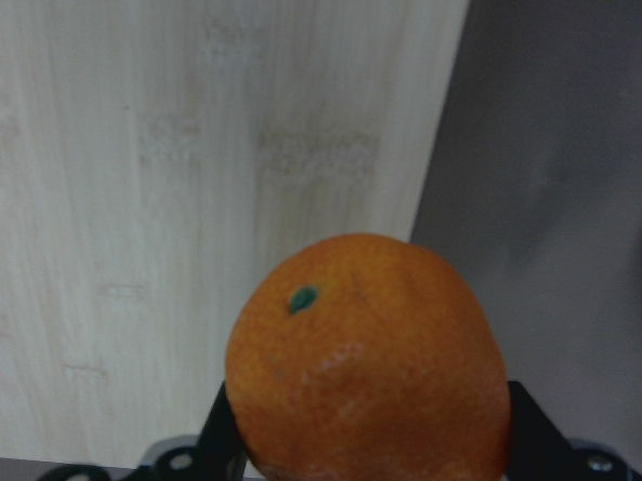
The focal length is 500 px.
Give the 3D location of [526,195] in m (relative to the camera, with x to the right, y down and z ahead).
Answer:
(0.073, -0.016, 0.177)

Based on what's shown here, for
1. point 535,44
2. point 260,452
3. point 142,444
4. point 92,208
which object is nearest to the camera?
point 260,452

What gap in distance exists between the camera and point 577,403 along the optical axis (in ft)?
0.768

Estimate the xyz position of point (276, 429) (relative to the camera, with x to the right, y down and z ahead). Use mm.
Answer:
(-11, 45, 120)

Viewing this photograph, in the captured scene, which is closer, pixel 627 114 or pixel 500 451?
pixel 500 451

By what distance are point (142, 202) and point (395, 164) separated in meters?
0.086

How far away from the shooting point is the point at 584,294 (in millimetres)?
200

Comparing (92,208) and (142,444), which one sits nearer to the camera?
(92,208)

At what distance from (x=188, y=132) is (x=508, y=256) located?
4.90 inches

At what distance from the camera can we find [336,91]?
0.149 meters

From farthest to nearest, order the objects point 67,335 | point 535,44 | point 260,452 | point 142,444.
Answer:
1. point 142,444
2. point 67,335
3. point 535,44
4. point 260,452

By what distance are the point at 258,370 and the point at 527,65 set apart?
0.121m

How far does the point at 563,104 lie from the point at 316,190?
0.084 m

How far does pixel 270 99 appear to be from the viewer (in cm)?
15.1

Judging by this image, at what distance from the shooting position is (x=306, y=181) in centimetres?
16.4

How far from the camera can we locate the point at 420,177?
16.2 centimetres

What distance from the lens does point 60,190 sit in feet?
0.555

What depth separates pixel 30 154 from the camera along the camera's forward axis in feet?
0.534

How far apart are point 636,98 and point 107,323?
204 millimetres

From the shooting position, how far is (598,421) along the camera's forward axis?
240mm

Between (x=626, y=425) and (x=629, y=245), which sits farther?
(x=626, y=425)

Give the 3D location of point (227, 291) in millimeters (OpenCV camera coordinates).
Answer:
(-35, 19, 189)

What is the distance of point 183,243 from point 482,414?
4.44 inches
